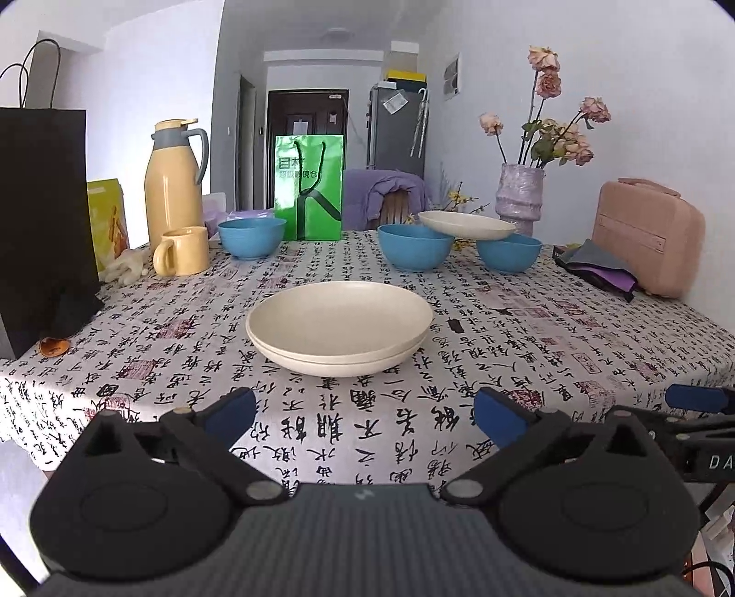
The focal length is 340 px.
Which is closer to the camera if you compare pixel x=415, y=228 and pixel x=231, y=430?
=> pixel x=231, y=430
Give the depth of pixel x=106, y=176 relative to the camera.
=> about 2.46 metres
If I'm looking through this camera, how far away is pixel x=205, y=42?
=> about 2.11 metres
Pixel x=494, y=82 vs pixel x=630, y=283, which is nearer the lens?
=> pixel x=630, y=283
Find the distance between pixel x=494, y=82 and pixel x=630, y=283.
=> about 1.59 metres
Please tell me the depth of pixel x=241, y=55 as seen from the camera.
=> about 2.85 metres
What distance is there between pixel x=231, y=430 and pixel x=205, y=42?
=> about 3.39 metres
